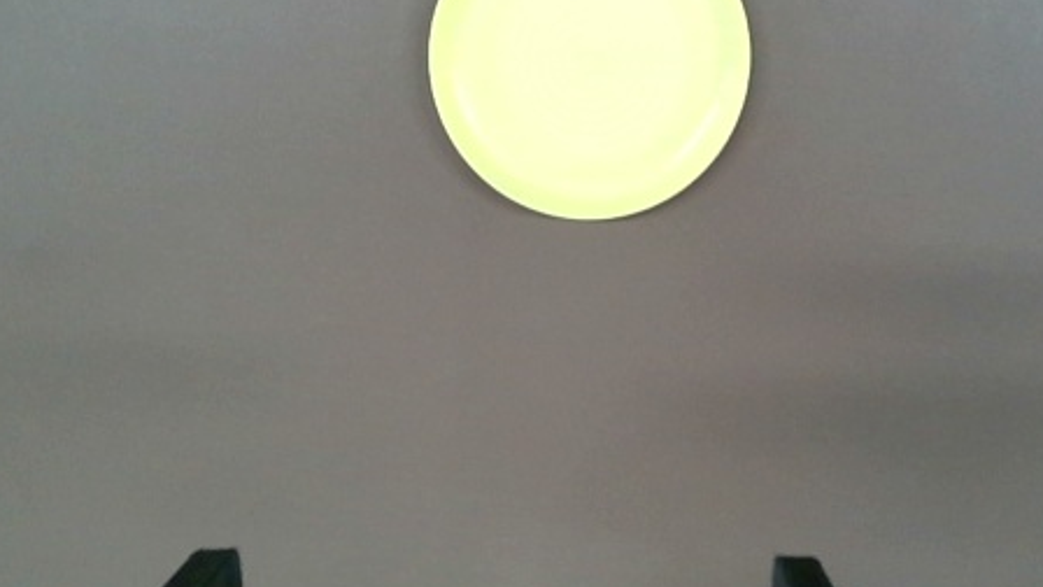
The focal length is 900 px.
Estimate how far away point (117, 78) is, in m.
0.538
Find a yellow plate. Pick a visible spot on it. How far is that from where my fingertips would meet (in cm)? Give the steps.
Where the fingertips would meet: pixel (516, 578), depth ~ 16.4 cm
Yellow plate: pixel (587, 26), depth ~ 52.4 cm
Forward = object depth - fingertip depth = 52.4 - 16.4 = 36.0 cm
Right of the fingertips ~ 1.7 cm
Down from the fingertips ~ -19.0 cm
Straight-line distance = sqrt(forward**2 + right**2 + down**2) = sqrt(36.0**2 + 1.7**2 + (-19.0)**2) = 40.7 cm
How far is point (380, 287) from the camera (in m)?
0.564
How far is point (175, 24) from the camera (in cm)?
53.1
